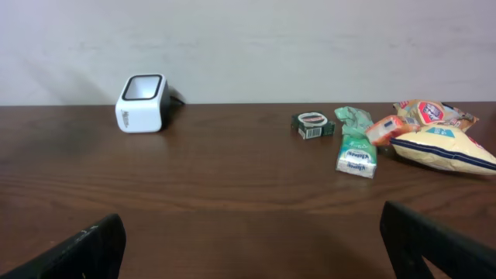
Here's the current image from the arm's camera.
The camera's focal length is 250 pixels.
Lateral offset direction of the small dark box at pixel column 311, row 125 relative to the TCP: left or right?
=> Right.
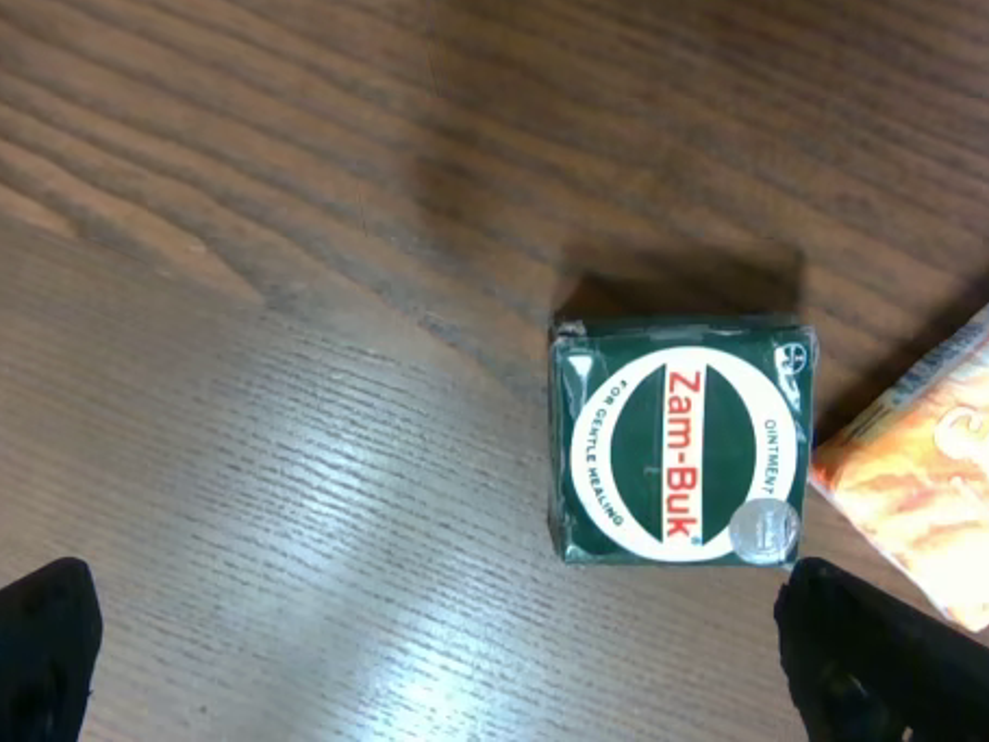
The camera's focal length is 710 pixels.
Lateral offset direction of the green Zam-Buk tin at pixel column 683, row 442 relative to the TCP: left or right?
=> Right.
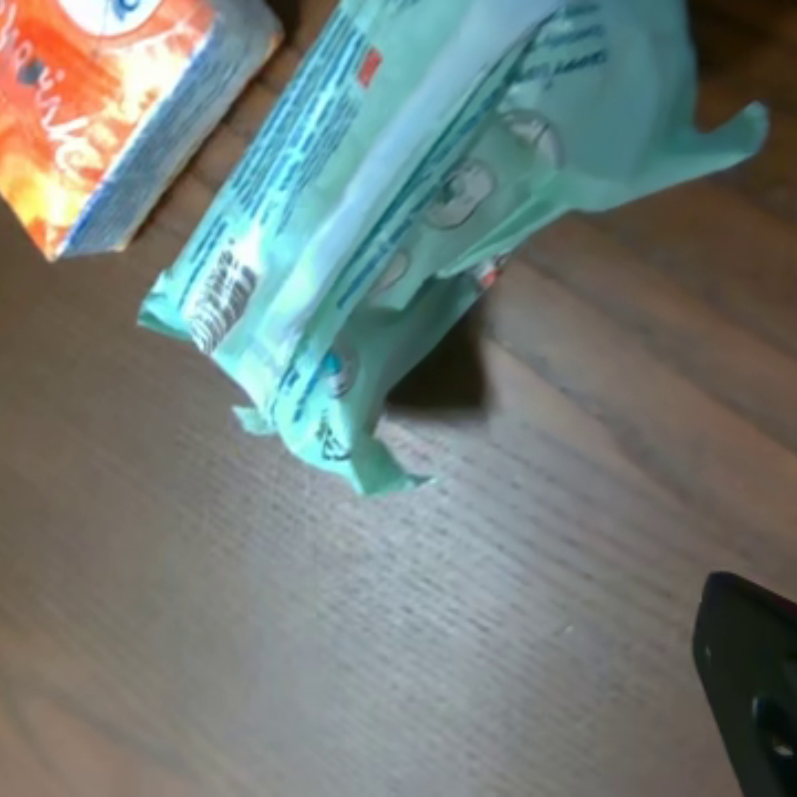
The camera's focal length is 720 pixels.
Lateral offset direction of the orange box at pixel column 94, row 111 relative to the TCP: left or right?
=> Left.
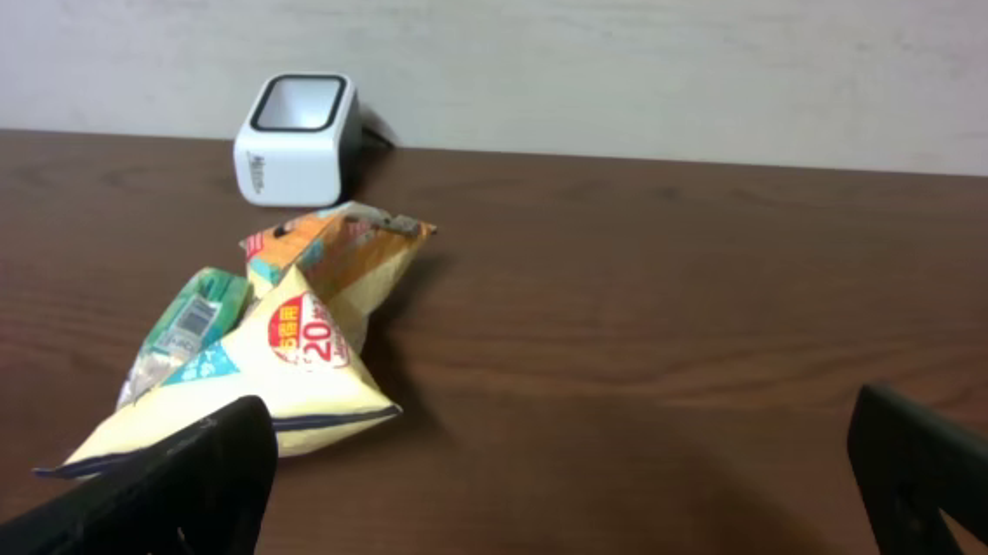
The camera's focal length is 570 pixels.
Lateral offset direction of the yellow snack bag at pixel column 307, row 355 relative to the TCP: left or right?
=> Left.
